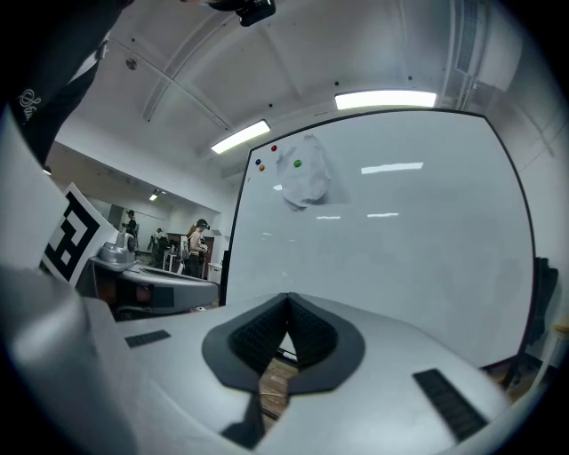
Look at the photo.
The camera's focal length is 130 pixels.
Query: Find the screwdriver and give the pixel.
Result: Not found
Query: Tell which is farther away: point column 244, row 135 or point column 309, row 160.
Result: Point column 244, row 135
Query: whiteboard visible?
Result: Yes
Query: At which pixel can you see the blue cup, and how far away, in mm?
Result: Not in view
